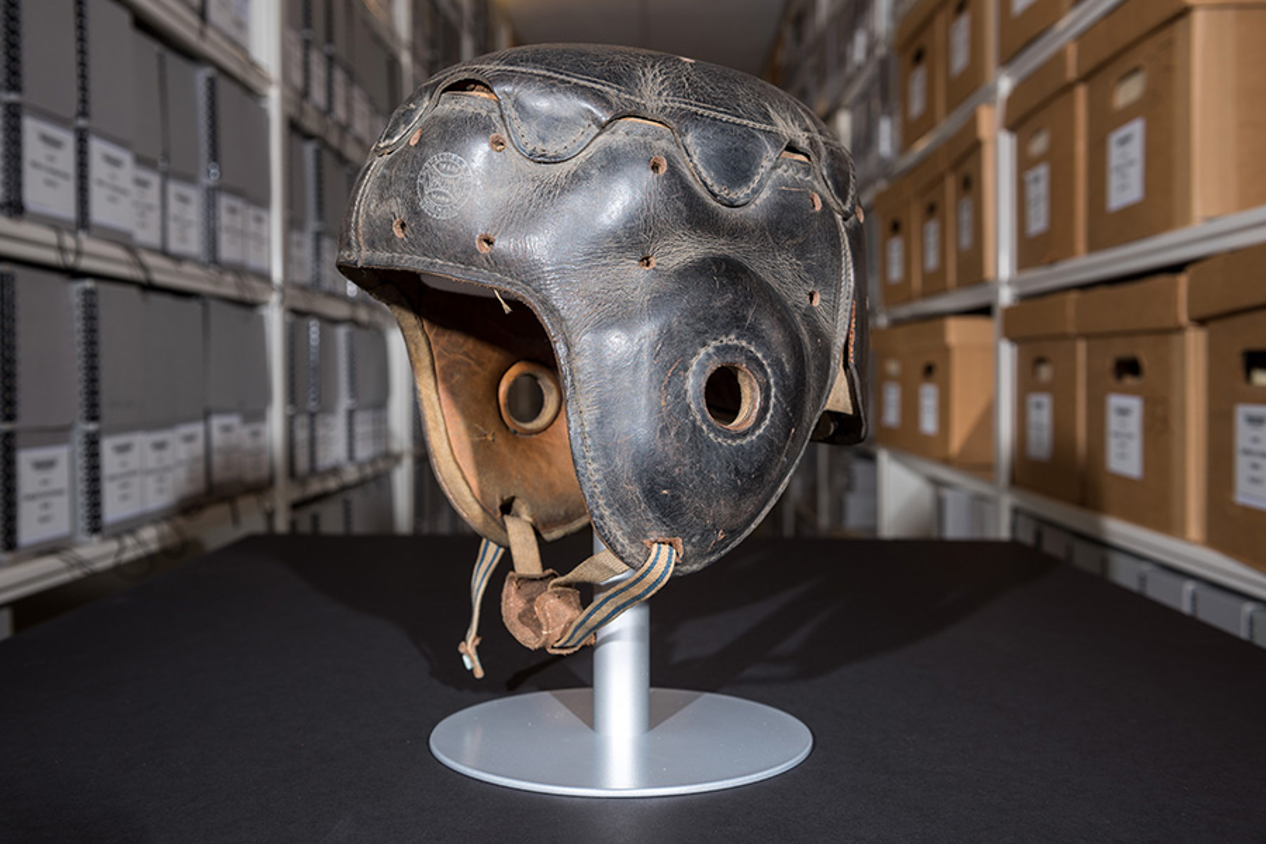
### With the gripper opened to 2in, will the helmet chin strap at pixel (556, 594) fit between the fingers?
No.

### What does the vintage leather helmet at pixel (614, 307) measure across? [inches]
Approx. 8.8in.

